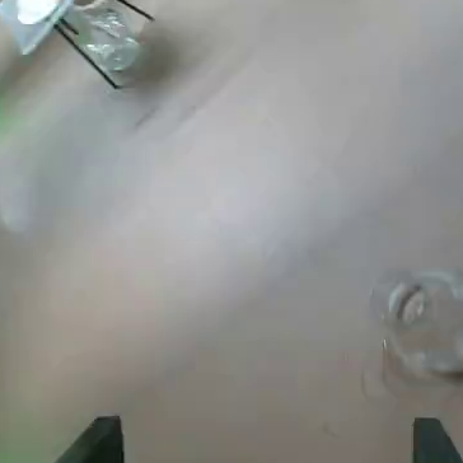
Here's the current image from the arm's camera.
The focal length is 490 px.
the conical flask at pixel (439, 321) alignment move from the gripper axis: 13.1 centimetres right / 4.0 centimetres down.
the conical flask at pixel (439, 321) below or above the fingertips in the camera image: Above.
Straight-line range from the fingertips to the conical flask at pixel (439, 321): 30.8 centimetres.
